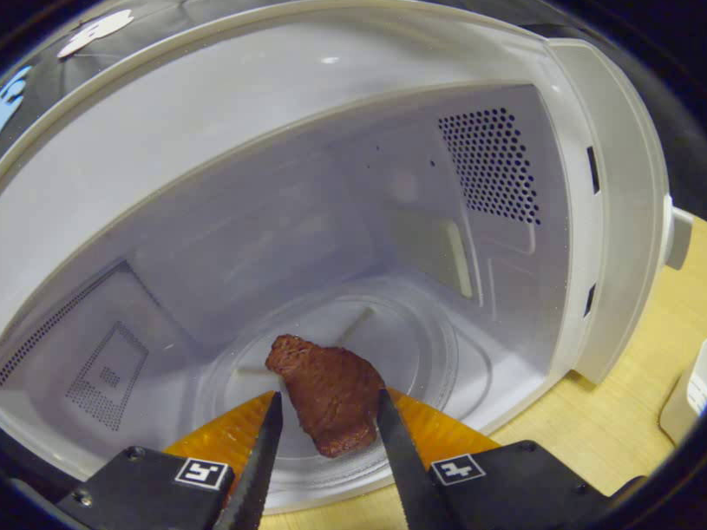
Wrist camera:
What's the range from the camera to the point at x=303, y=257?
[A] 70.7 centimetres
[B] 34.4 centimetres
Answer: B
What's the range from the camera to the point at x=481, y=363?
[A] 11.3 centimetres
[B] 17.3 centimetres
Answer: B
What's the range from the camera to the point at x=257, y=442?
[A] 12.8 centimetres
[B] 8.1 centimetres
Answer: B
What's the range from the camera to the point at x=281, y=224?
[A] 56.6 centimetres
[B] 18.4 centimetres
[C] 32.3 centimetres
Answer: C
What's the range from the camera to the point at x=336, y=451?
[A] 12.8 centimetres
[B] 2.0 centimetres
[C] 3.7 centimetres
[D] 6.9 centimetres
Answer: A
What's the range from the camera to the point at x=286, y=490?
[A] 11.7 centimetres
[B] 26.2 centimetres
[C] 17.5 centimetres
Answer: A
